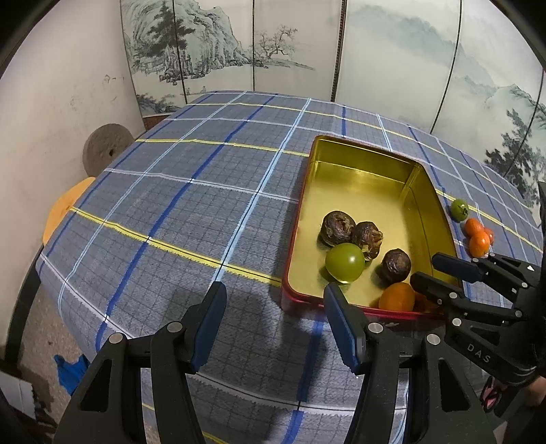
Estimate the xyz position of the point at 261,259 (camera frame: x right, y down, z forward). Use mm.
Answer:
(-12, 29, 209)

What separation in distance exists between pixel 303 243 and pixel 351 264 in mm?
63

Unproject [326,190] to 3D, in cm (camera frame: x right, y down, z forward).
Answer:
(7.0, -5.4, 27.1)

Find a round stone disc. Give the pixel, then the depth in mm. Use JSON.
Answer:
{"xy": [107, 148], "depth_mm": 1046}

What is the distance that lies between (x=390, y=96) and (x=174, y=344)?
1.017 m

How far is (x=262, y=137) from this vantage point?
1.180 ft

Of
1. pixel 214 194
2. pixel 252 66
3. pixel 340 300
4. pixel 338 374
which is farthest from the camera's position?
pixel 252 66

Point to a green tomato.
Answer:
(460, 208)

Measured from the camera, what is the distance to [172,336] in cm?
6.7

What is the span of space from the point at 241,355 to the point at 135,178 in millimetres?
314

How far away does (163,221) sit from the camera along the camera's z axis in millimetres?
236

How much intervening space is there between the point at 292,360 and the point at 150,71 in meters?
1.690

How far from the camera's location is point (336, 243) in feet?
0.673

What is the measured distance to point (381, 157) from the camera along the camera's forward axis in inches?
10.69

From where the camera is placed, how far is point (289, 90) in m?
0.870

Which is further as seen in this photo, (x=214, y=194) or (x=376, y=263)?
(x=214, y=194)

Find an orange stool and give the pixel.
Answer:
(65,206)

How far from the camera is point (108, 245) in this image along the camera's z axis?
8.33 inches

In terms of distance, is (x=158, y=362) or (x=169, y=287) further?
(x=169, y=287)

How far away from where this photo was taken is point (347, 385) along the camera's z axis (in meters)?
0.134

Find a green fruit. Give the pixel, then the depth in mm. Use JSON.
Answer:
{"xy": [344, 263], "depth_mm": 172}
